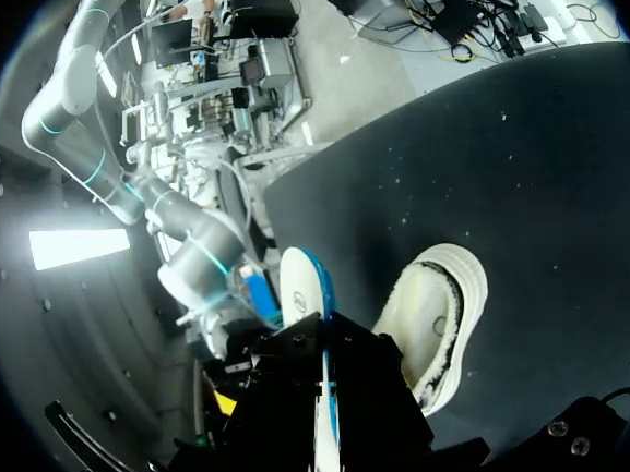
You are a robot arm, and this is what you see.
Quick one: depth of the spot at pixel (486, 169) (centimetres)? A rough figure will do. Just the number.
13
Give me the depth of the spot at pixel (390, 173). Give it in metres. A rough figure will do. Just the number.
0.23
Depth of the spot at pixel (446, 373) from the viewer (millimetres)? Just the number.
161
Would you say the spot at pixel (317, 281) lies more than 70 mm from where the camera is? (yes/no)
Yes.
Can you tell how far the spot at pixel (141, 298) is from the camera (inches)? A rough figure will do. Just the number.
137
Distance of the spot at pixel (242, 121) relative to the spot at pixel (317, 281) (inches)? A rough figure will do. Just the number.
125
